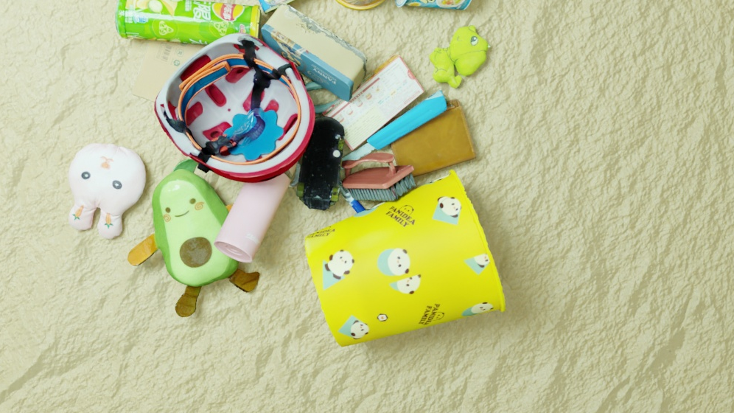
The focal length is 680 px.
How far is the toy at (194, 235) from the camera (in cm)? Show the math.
Edge pixels: (161, 180), (249, 292)
Physical span across the view ≈ 22.9 cm
Span in pixels = √((249 − 161)² + (292 − 180)²) = 142 px
Depth = focal length × physical span / span in pixels = 680 × 22.9 / 142 = 109.7 cm
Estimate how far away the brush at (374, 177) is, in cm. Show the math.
Edge pixels: (342, 181), (414, 181)
Physical span across the view ≈ 11.5 cm
Span in pixels = 414 − 342 = 72 px
Depth = focal length × physical span / span in pixels = 680 × 11.5 / 72 = 108.6 cm
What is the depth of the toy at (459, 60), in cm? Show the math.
Edge pixels: (434, 80), (482, 37)
Physical span across the view ≈ 10.6 cm
Span in pixels = √((482 − 434)² + (80 − 37)²) = 64 px
Depth = focal length × physical span / span in pixels = 680 × 10.6 / 64 = 112.6 cm
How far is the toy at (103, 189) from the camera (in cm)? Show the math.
Edge pixels: (108, 144), (108, 239)
Physical span across the view ≈ 15.4 cm
Span in pixels = 239 − 144 = 95 px
Depth = focal length × physical span / span in pixels = 680 × 15.4 / 95 = 110.2 cm
